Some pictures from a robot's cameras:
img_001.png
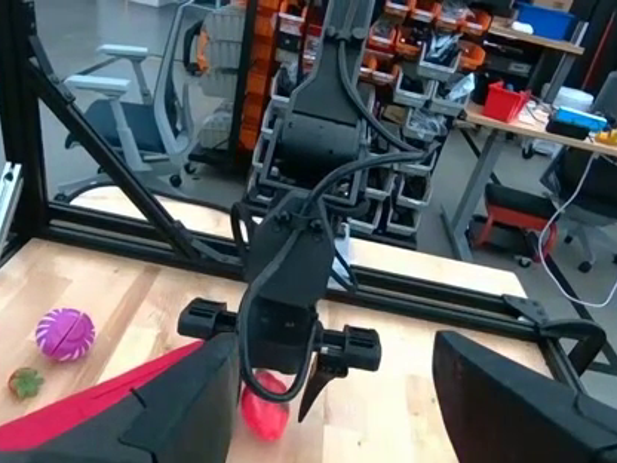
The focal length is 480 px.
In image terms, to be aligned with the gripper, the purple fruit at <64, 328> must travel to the right.
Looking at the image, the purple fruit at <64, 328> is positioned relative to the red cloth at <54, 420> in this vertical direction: up.
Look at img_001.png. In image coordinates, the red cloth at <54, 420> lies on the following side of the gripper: left.
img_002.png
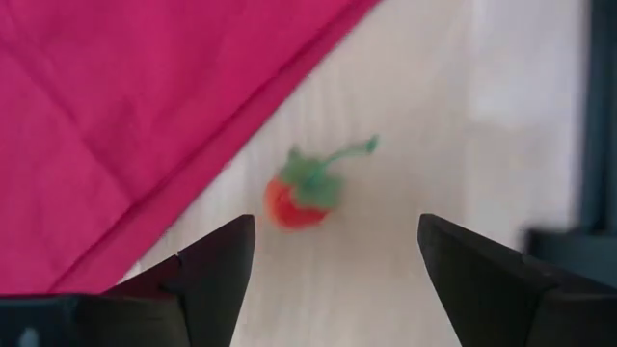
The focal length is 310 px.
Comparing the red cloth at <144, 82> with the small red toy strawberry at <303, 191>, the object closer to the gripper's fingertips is the small red toy strawberry.
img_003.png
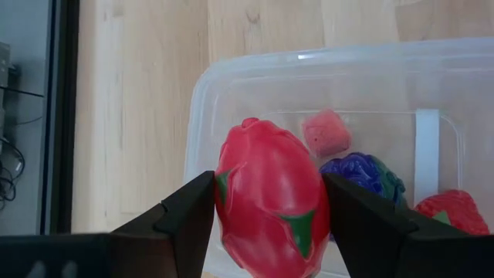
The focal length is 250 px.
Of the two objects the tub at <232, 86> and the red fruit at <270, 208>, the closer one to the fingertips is the red fruit.
